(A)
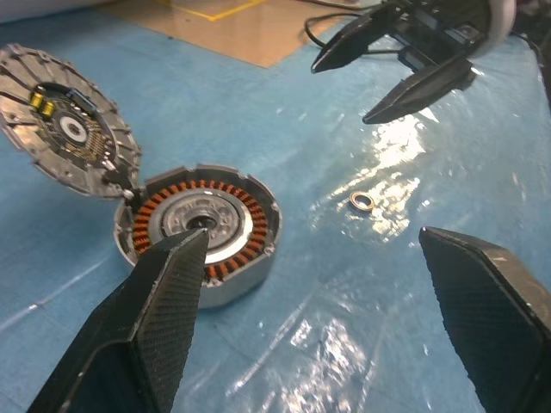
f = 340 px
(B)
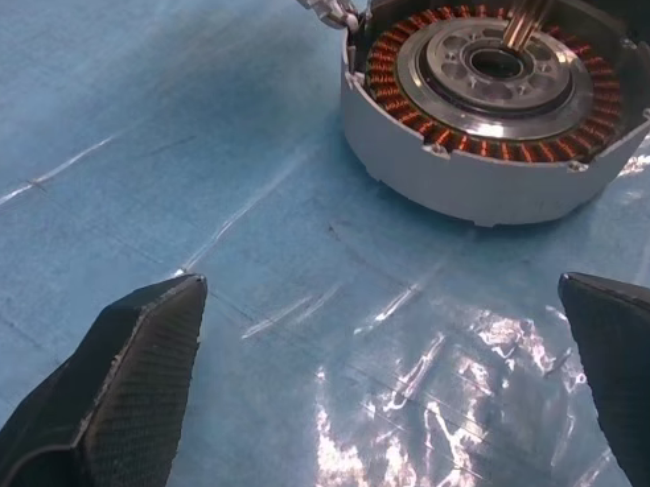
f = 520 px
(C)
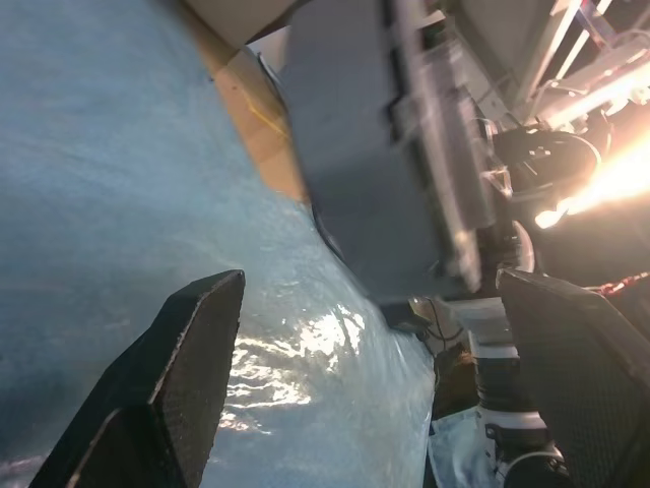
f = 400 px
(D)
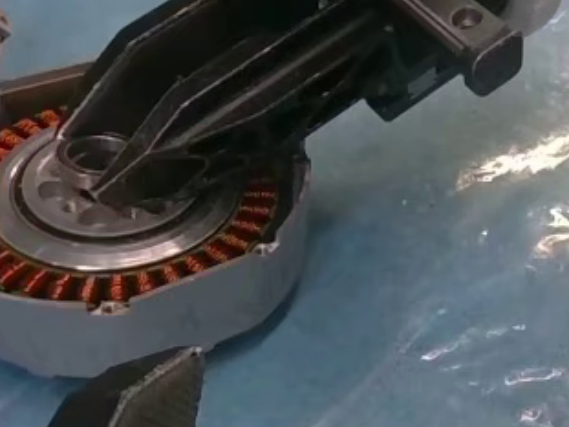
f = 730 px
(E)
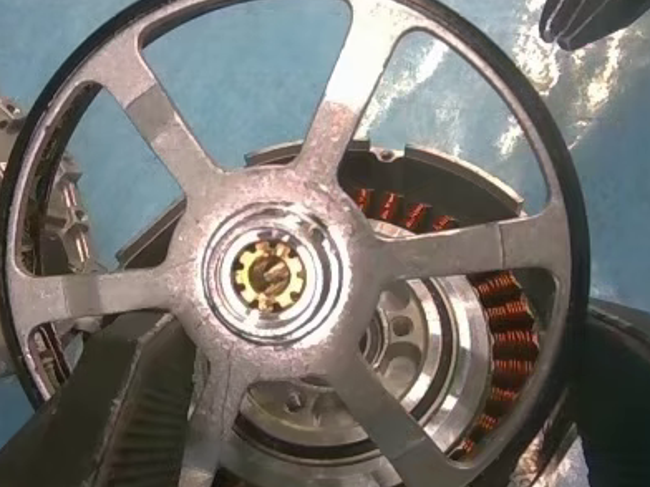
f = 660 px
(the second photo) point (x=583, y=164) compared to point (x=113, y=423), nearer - Point (x=113, y=423).
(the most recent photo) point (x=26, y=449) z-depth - 6.4 cm.
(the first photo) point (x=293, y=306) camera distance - 20.0 cm.
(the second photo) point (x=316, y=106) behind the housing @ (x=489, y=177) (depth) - 5.8 cm.
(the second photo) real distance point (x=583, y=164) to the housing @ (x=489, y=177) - 2.4 cm.
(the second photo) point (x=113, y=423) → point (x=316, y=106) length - 14.6 cm.
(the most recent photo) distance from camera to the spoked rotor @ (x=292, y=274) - 9.1 cm.
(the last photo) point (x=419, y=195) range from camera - 14.0 cm.
